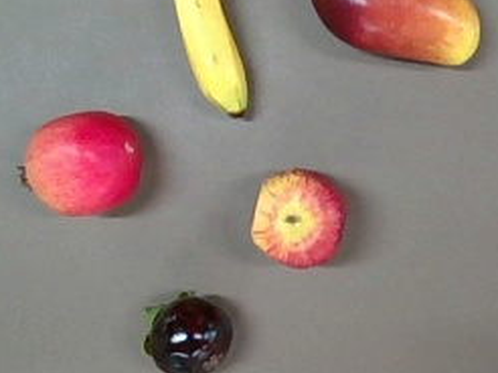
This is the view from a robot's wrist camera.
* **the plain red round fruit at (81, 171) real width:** 77 mm.
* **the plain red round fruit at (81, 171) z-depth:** 532 mm.
